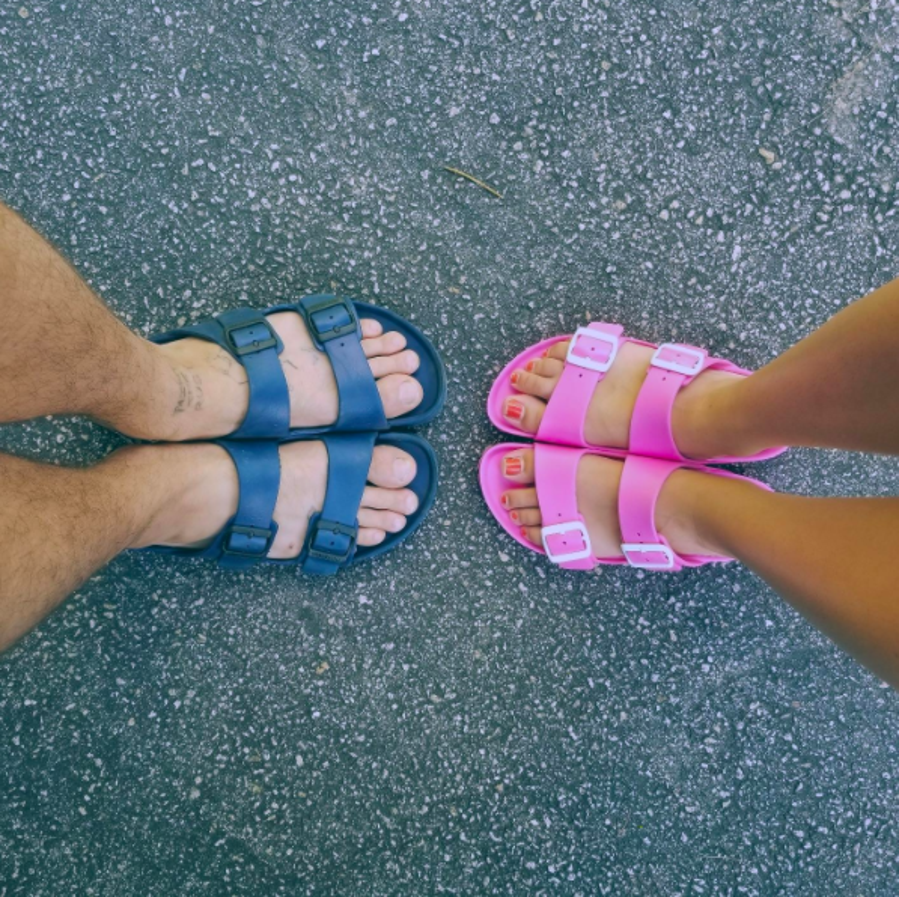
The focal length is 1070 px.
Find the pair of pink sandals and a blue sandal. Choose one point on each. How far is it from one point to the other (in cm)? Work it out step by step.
Pair of pink sandals: at (571, 447), depth ≈ 96.4 cm
Blue sandal: at (332, 515), depth ≈ 94.8 cm
Offset in the image plane ≈ 22.1 cm
Depth offset = 96.4 - 94.8 = 1.6 cm
Straight-line distance = sqrt(offset in the image plane^2 + depth offset^2) = sqrt(22.1^2 + 1.6^2) = 22.2 cm
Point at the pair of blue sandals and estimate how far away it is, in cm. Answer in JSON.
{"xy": [336, 435], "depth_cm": 96.2}
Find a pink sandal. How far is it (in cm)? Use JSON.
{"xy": [586, 378], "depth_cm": 94.0}
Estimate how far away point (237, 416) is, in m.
0.91
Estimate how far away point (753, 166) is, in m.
0.98
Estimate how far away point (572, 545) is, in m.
0.95
